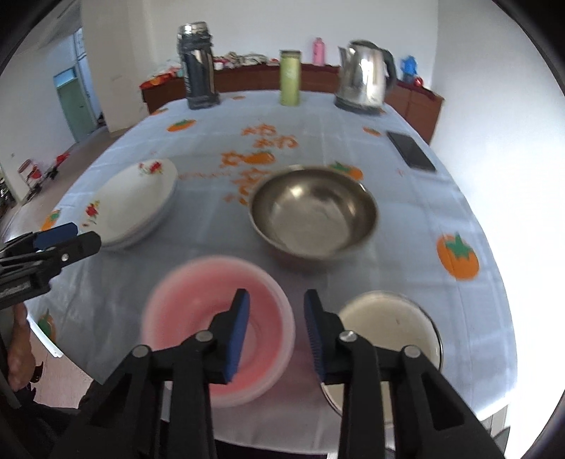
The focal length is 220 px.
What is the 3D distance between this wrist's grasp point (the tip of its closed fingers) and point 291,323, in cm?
2.4

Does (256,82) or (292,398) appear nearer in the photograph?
(292,398)

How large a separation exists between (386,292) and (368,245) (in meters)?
0.063

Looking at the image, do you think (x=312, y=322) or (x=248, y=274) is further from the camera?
(x=248, y=274)

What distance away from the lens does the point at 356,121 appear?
19.23 inches

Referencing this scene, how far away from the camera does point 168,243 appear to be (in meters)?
0.250

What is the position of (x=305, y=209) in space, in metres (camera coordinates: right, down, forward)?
(0.034, -0.037, 0.248)

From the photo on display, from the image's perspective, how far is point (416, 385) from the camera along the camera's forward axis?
0.156 feet

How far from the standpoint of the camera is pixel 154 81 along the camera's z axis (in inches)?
69.82

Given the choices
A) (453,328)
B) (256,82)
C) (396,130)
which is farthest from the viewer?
(256,82)

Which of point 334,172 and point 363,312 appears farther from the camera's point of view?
point 334,172

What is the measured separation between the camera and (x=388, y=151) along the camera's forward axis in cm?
38.4

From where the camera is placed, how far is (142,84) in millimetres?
1779

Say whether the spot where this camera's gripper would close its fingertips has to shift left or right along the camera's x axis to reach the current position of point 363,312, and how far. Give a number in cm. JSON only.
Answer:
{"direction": "right", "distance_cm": 6.8}

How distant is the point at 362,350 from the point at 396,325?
126 millimetres

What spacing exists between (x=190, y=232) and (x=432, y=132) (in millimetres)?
2705

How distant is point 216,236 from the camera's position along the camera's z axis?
254mm

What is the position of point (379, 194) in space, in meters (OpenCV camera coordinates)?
(0.157, -0.071, 0.296)

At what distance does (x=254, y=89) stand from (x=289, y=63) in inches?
73.15

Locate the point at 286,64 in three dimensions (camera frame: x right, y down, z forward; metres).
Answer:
(0.028, -0.500, 0.459)

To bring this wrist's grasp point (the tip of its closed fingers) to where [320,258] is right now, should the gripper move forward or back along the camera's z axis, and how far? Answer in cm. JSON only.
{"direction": "forward", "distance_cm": 3.2}

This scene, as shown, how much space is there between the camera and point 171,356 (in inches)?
2.66

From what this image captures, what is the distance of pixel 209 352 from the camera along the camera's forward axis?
7.0 cm

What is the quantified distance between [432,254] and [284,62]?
60.0 centimetres

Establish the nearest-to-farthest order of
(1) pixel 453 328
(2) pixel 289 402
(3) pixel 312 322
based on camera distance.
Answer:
(3) pixel 312 322 → (2) pixel 289 402 → (1) pixel 453 328

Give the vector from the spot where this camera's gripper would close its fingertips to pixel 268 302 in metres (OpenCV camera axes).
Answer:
(-0.007, 0.009, 0.028)

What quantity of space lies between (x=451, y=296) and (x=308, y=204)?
0.691 feet
